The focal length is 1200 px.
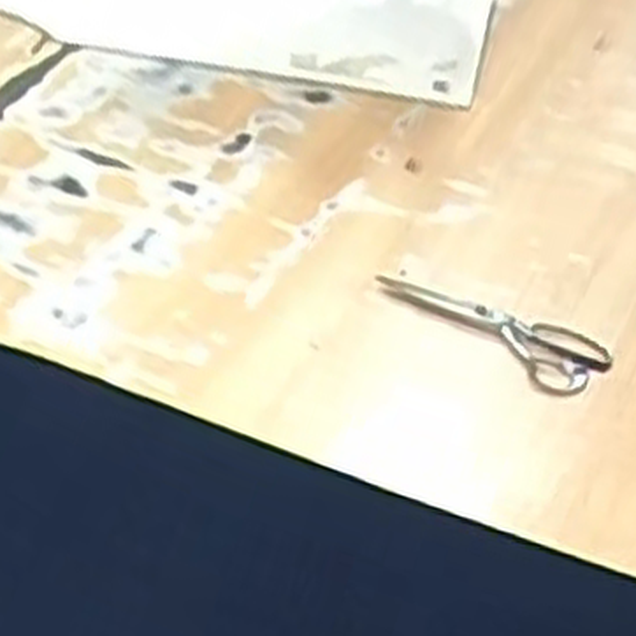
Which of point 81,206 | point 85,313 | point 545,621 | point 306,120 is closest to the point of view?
point 545,621

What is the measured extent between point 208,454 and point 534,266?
14.18 inches

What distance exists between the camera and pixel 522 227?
3.838ft

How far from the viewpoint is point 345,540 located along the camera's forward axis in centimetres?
90.8

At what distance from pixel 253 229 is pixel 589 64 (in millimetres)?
462

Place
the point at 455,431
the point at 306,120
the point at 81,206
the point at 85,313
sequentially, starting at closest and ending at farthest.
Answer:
the point at 455,431 → the point at 85,313 → the point at 81,206 → the point at 306,120

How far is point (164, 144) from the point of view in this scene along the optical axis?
130.5cm

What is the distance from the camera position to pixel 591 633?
84.4 centimetres

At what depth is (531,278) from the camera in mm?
1106

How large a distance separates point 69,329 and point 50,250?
0.12 meters

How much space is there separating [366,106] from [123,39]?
0.45m

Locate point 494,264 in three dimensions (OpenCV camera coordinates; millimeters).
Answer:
(164, -49, 1119)

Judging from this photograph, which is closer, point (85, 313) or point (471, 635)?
point (471, 635)

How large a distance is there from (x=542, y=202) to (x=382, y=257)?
18.3cm

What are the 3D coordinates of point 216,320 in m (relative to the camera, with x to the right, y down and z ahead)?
(-0.088, 0.004, 1.078)

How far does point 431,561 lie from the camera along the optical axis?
2.927 feet

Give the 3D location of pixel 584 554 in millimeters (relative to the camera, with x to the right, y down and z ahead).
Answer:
(199, 176, 877)

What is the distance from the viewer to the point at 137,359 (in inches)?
40.40

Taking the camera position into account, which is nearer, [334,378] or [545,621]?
[545,621]

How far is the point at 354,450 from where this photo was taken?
94.2 centimetres

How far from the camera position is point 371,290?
1105mm

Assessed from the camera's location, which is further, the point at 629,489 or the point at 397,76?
the point at 397,76
